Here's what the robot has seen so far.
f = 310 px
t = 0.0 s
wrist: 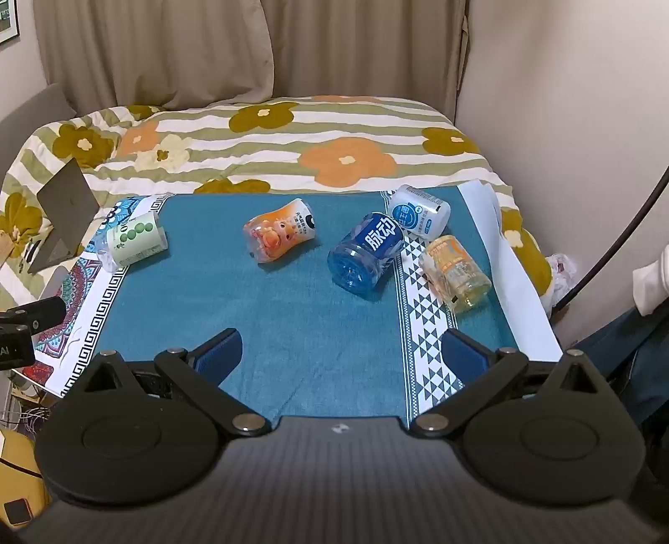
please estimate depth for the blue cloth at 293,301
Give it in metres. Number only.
0.371
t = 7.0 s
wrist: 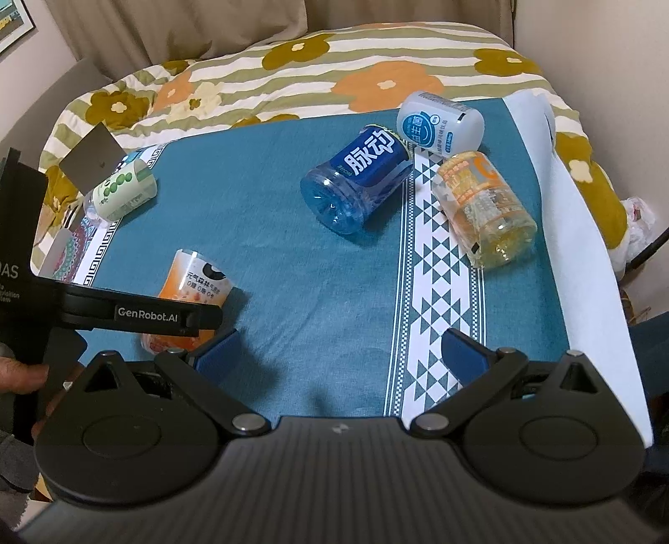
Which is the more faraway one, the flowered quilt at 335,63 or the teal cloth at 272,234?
flowered quilt
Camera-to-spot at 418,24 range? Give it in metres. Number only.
0.933
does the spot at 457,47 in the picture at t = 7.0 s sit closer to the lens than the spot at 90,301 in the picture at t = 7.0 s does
No.
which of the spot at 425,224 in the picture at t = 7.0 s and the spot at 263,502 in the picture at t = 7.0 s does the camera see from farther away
spot at 425,224 in the picture at t = 7.0 s
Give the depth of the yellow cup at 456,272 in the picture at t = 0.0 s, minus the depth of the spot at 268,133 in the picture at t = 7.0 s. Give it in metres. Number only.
-0.065
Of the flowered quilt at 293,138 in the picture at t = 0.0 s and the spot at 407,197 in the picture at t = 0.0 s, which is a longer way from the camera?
flowered quilt at 293,138 in the picture at t = 0.0 s
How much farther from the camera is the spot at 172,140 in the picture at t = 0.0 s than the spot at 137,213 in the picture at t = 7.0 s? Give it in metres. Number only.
0.671
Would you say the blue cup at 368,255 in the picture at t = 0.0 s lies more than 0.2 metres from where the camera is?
Yes.
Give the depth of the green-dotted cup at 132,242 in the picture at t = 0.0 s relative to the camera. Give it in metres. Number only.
0.368
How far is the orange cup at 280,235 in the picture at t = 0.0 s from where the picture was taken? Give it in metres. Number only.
0.379
